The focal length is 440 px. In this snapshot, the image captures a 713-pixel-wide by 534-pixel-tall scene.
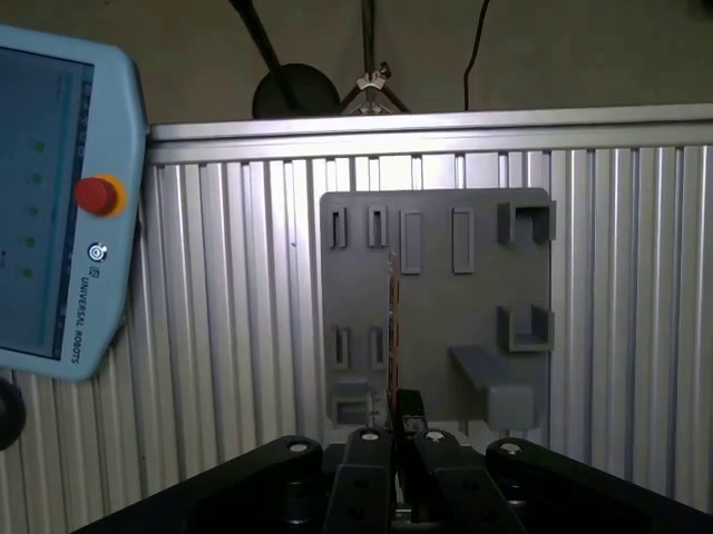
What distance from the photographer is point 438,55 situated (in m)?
1.240

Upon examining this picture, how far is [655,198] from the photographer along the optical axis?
0.398 metres

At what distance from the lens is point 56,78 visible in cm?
36.4

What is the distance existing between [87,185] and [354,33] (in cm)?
108.6

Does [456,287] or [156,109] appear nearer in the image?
[456,287]

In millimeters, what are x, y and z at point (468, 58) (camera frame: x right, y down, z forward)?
(315, -605, 1238)

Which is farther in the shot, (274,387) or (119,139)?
(274,387)

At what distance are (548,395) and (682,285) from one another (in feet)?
0.523

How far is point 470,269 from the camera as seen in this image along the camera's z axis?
0.391 metres

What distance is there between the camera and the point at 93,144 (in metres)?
0.366

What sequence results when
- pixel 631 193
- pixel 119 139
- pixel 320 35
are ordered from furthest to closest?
pixel 320 35
pixel 631 193
pixel 119 139

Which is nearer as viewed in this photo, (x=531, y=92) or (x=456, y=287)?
(x=456, y=287)

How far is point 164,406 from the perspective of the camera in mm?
426

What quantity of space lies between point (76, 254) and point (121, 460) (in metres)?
0.212

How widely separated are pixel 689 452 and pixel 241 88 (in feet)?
4.191

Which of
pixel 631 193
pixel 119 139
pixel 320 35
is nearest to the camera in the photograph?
pixel 119 139

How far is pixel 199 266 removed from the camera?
415 millimetres

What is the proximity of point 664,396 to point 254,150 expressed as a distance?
0.448 meters

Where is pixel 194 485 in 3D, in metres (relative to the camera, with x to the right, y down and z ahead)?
(-0.034, 0.045, 0.092)

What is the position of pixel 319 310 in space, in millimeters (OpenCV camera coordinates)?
(-36, 37, 415)

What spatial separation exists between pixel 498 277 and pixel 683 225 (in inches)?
6.97

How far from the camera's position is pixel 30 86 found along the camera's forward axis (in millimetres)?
368

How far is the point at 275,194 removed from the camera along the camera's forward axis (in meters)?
0.408
